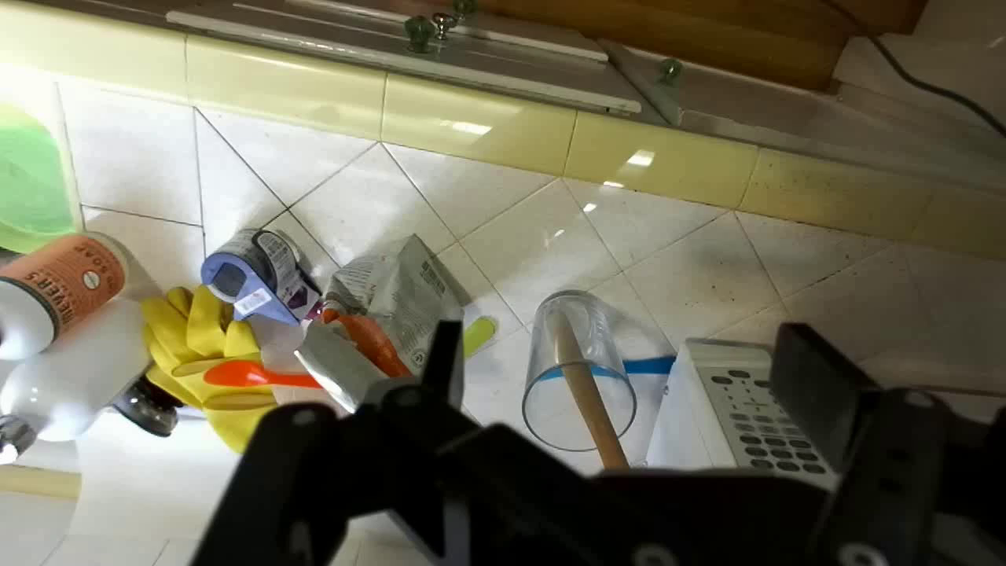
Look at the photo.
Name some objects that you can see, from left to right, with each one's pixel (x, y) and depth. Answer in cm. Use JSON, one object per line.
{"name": "green plastic container", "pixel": [35, 205], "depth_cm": 57.3}
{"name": "white bottle", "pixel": [45, 292], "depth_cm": 45.1}
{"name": "white bottle", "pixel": [55, 395], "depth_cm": 45.5}
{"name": "yellow rubber glove", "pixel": [186, 334], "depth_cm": 52.7}
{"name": "red plastic spoon", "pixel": [232, 373], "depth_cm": 53.4}
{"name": "blue tape dispenser", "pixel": [255, 271], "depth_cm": 48.0}
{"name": "clear drinking glass", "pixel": [550, 411], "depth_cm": 46.2}
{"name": "wooden stick", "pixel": [578, 375], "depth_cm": 46.9}

